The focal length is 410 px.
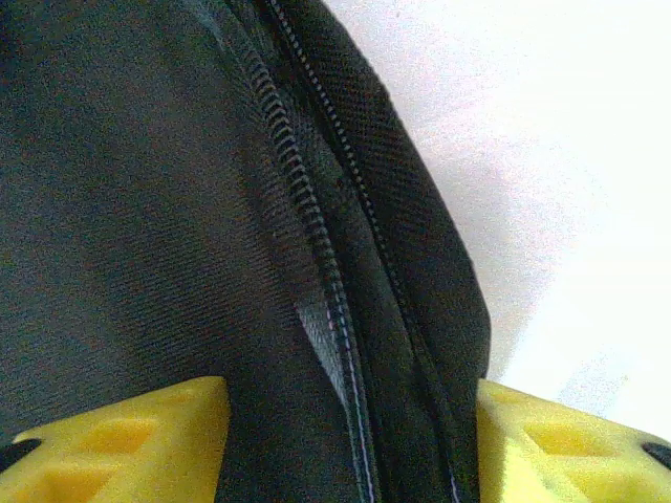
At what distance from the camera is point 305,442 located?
0.12m

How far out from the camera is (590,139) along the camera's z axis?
4.81 inches

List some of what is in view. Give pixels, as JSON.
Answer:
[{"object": "closed zip", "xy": [305, 210]}]

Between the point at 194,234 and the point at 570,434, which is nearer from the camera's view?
the point at 570,434

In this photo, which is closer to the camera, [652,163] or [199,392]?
[199,392]

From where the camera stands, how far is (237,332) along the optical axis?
5.18 inches

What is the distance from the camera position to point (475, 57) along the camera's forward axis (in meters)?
0.13

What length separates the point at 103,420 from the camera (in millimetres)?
72

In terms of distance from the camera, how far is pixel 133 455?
2.41 inches

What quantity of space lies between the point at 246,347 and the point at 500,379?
84 millimetres

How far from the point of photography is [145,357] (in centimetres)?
13.8

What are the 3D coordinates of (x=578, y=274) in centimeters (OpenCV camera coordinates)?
(7.6, 0.8, 12.6)

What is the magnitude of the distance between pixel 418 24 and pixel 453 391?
0.369 ft

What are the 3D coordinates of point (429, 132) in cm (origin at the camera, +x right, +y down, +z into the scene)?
(3.2, -3.9, 13.5)

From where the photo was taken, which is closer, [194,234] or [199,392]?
[199,392]

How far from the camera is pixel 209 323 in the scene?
13.5 cm

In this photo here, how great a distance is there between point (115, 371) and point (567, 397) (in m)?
0.15

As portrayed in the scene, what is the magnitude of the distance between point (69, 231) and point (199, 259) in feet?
0.17
